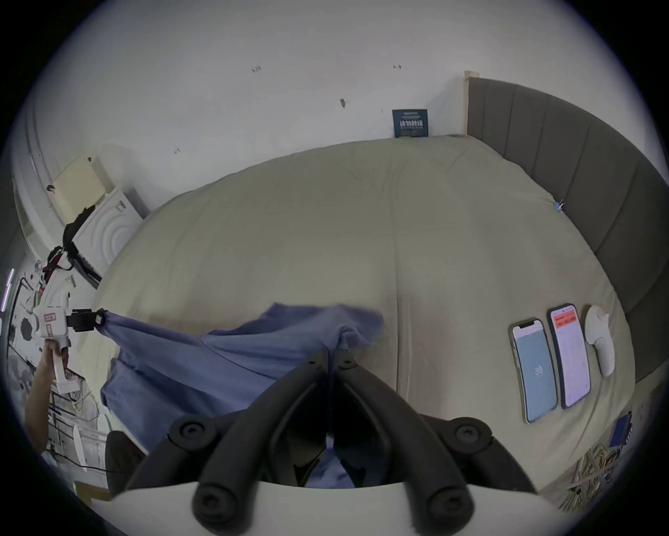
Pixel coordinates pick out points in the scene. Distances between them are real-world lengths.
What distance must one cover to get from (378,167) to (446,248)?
13.66 inches

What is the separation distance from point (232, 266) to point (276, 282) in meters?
0.128

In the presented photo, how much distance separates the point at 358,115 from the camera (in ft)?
2.415

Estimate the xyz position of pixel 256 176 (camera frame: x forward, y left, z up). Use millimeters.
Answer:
(709, 319, 374)

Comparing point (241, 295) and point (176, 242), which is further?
point (176, 242)

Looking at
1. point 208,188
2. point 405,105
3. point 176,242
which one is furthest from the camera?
point 208,188

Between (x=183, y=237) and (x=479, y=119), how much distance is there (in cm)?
121.3

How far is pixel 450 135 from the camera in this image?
70.2 centimetres

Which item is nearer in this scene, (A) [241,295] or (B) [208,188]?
(A) [241,295]

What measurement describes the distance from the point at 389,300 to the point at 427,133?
3.109 ft

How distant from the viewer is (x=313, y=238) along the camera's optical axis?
0.379m

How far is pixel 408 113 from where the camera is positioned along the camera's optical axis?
27.77 inches

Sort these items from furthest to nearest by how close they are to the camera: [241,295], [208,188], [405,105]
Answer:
[208,188] > [405,105] > [241,295]

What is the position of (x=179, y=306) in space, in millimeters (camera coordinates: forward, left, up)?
(340, 337, -84)

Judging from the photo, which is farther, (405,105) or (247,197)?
(405,105)

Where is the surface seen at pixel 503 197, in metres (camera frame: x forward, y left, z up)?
(0.339, -0.404, 0.168)

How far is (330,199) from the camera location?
0.456 m

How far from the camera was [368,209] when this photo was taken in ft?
1.312

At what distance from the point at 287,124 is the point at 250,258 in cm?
76.7

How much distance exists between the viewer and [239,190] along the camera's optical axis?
650 millimetres

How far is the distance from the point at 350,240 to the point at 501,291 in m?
0.272

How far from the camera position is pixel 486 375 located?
17.6cm

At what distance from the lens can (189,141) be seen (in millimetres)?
757
